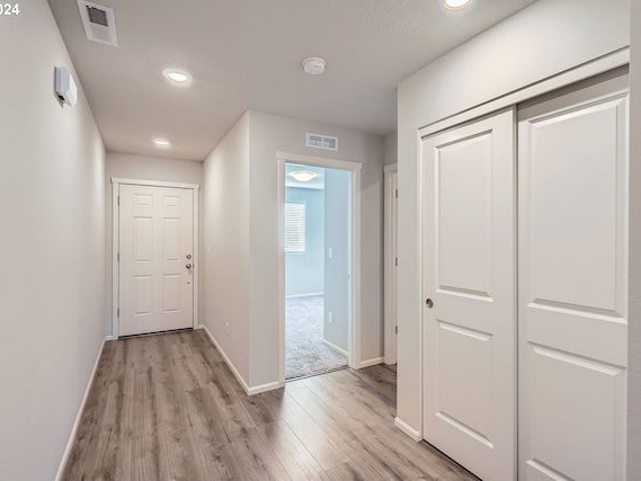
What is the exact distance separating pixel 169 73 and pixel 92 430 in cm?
256

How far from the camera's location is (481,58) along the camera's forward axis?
1.73 meters

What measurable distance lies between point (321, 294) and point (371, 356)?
13.8 ft

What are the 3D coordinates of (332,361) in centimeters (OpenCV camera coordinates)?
(15, 135, 356)

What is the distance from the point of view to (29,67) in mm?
1377

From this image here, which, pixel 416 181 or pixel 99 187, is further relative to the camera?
pixel 99 187

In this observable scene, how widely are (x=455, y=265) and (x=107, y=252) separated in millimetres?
4417

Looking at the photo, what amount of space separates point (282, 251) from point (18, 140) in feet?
6.46

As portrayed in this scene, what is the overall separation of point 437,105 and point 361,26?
0.67m

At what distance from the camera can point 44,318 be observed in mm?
1590

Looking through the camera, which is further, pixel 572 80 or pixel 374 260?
pixel 374 260

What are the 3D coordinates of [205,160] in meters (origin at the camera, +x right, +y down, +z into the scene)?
(-1.70, -1.19, 4.77)

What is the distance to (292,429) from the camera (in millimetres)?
2280

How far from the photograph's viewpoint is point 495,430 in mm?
1682

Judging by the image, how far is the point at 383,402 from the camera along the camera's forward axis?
2642 mm

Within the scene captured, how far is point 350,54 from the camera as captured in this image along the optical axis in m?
1.95

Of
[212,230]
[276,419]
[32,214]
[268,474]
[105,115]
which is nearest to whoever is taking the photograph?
[32,214]

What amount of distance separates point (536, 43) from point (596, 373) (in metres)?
1.52

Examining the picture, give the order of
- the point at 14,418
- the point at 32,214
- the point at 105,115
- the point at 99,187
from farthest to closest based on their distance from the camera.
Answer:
the point at 99,187
the point at 105,115
the point at 32,214
the point at 14,418

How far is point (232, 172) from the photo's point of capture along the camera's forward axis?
3360 millimetres

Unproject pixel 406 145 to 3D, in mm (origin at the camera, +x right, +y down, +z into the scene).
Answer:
(610, -669, 2226)

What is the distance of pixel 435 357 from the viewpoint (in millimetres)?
2026

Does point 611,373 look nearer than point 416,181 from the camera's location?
Yes
